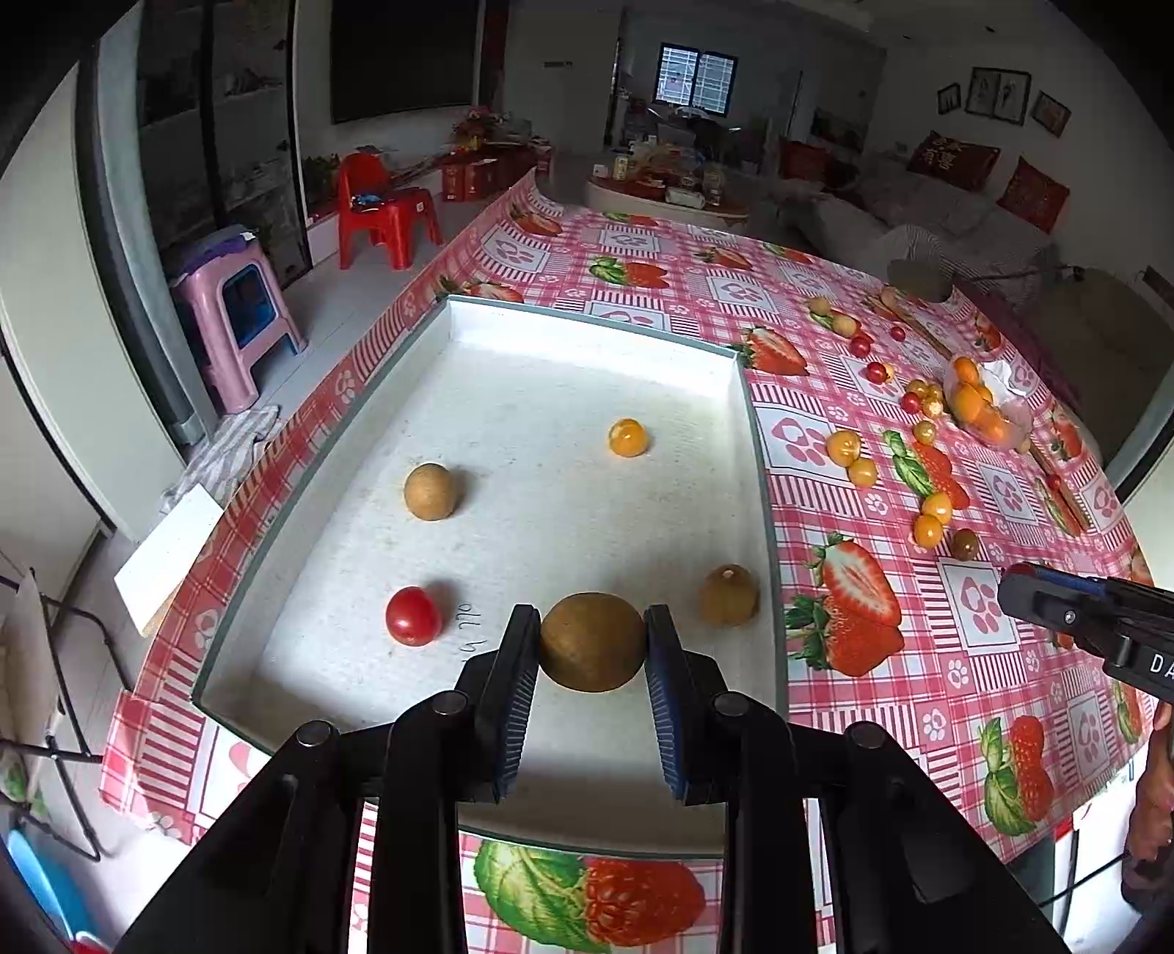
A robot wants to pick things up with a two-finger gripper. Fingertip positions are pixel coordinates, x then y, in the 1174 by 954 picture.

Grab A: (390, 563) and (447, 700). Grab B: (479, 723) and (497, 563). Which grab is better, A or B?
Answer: A

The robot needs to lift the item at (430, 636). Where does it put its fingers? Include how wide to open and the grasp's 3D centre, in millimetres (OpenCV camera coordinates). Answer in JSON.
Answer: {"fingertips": [[369, 649], [465, 604]], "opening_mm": 44, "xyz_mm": [-69, 50, 166]}

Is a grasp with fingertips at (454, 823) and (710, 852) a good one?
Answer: Yes

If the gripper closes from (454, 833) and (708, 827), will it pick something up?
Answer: Yes

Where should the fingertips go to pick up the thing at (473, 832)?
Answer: [[580, 881], [591, 813]]

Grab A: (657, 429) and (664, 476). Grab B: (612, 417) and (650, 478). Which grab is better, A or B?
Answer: B

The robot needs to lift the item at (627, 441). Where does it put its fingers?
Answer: [[588, 432], [664, 464]]

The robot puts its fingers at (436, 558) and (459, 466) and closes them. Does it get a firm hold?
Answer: Yes

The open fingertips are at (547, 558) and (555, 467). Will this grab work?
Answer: No

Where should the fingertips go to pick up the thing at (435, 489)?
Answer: [[387, 517], [480, 497]]

